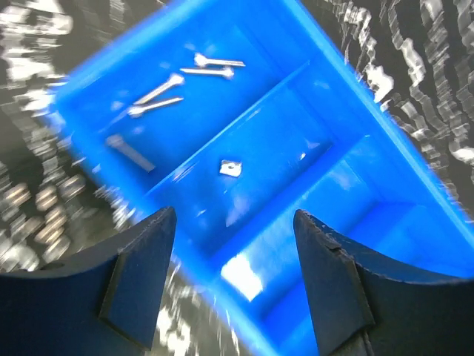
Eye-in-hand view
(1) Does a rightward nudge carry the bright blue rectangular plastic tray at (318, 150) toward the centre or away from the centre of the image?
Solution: Away from the centre
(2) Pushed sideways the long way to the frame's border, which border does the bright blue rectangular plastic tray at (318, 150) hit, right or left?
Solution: Left
